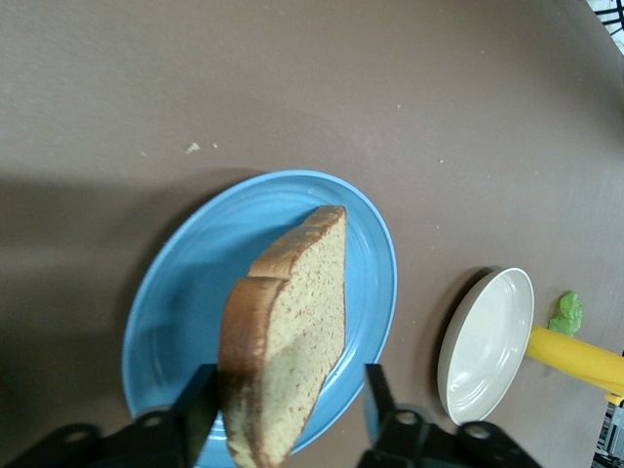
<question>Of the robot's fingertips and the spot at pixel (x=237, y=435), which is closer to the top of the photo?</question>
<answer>The robot's fingertips.</answer>
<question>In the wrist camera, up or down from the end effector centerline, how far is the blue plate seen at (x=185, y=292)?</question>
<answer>2.9 centimeters up.</answer>
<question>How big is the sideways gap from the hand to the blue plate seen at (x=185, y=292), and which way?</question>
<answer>6.0 centimeters left.</answer>
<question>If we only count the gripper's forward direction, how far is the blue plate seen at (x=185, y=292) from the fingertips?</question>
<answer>Roughly 4.2 centimeters.</answer>
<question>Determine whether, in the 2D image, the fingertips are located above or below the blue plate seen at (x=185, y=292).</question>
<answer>Below.</answer>
